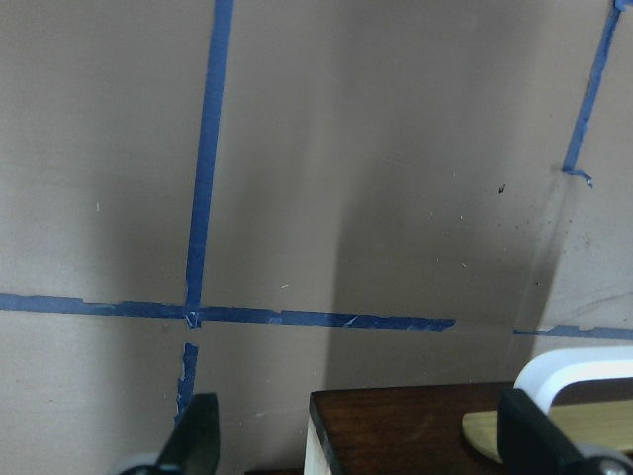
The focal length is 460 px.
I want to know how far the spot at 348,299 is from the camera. 30.7 cm
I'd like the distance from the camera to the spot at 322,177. 28.1 cm
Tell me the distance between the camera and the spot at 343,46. 26.3 cm
